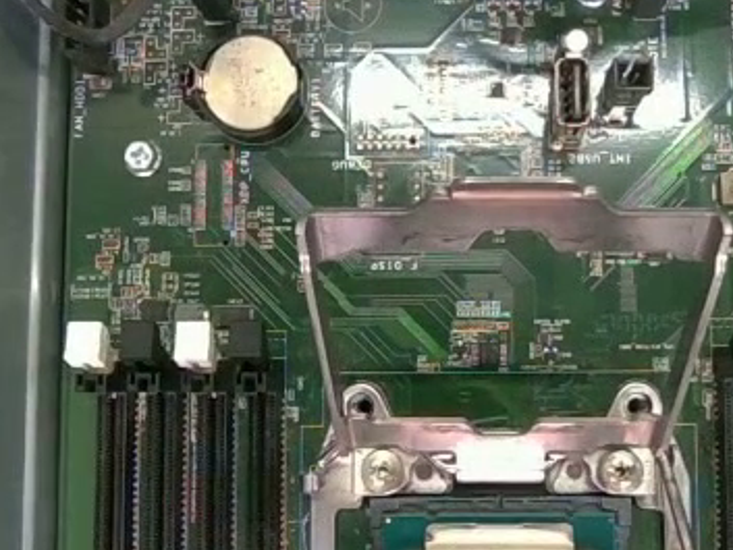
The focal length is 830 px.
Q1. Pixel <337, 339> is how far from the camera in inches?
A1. 7 inches

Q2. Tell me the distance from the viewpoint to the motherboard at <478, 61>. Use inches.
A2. 7 inches

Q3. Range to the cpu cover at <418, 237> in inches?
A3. 7 inches

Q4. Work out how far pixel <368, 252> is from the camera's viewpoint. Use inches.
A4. 7 inches

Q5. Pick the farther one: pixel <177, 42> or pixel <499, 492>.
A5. pixel <177, 42>

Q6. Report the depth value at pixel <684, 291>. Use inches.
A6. 6 inches

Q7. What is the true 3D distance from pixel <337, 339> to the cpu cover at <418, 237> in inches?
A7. 1 inch

